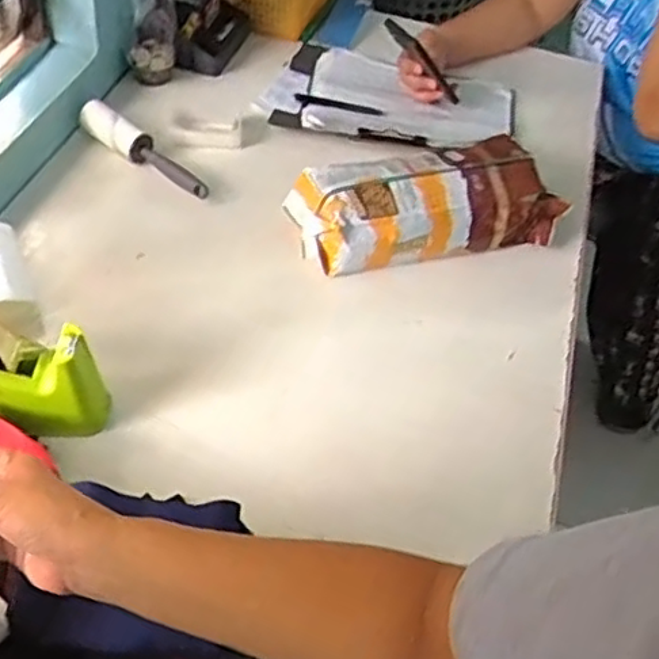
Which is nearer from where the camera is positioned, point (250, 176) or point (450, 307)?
point (450, 307)

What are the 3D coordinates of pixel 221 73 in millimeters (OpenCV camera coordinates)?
(-166, -391, 1206)

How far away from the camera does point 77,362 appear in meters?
0.70

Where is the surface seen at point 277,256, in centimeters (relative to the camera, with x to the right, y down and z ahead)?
(-6.1, -8.3, 90.7)

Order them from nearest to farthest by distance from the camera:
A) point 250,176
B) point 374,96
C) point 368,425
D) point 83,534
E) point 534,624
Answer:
point 534,624 < point 83,534 < point 368,425 < point 250,176 < point 374,96

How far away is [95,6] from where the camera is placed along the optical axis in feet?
3.47

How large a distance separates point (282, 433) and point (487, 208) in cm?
35.8

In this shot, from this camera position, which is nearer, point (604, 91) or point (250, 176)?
point (250, 176)

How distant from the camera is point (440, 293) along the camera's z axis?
3.033ft

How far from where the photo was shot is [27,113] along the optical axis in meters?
1.03

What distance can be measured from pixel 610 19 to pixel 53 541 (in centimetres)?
116.4

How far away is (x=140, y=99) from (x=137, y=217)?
0.858 feet

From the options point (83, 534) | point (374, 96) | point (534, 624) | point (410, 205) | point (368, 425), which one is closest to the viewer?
point (534, 624)

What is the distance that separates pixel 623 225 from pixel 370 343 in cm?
68.0

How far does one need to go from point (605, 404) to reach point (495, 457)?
0.86 m

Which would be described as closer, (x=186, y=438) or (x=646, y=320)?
(x=186, y=438)

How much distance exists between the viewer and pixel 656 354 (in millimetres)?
1357

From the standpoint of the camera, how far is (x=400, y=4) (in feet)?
7.30

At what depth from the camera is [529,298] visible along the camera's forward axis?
3.087ft

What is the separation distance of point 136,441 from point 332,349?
0.24 meters

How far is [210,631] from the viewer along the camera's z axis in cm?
42.9

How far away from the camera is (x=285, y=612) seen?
1.362 feet

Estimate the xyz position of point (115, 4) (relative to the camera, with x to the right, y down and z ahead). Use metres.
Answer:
(-0.300, -0.454, 1.096)
